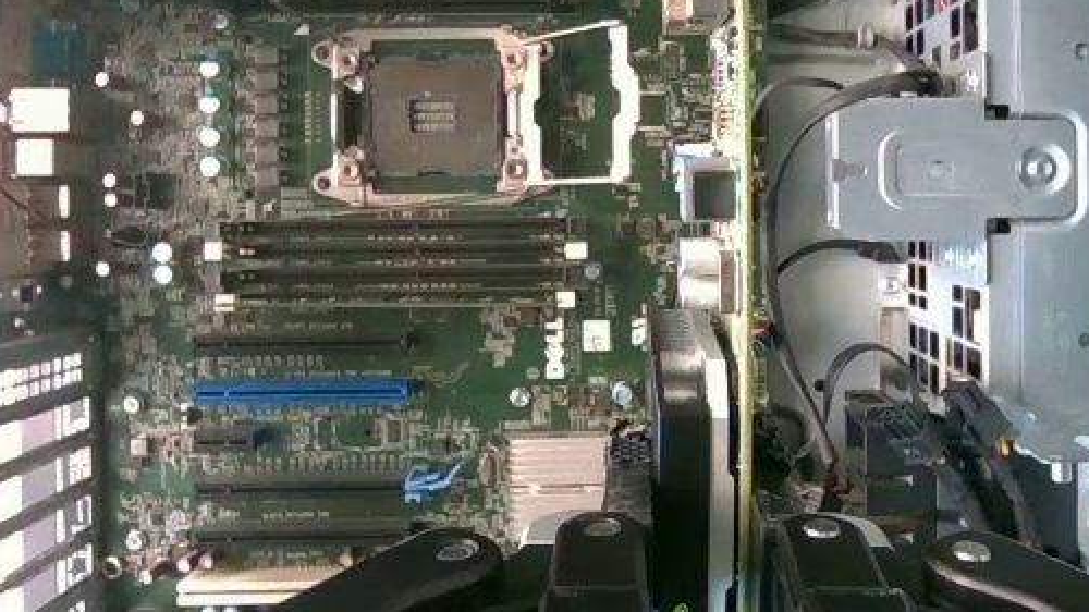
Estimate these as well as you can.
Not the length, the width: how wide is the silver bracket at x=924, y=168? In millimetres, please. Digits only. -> 49
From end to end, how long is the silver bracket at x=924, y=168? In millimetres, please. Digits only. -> 86
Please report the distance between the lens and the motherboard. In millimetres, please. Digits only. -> 364
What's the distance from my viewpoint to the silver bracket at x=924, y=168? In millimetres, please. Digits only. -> 293
